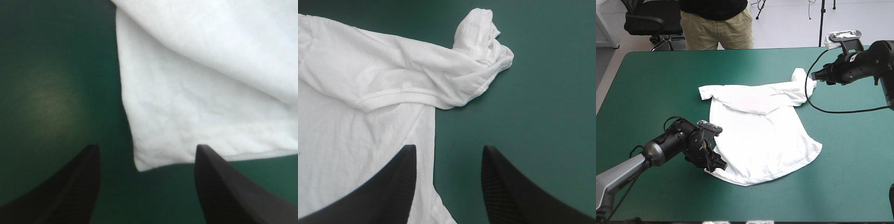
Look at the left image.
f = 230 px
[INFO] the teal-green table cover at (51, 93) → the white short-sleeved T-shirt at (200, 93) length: 89 millimeters
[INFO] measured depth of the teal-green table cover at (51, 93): 139 millimeters
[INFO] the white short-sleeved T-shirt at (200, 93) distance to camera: 140 millimeters
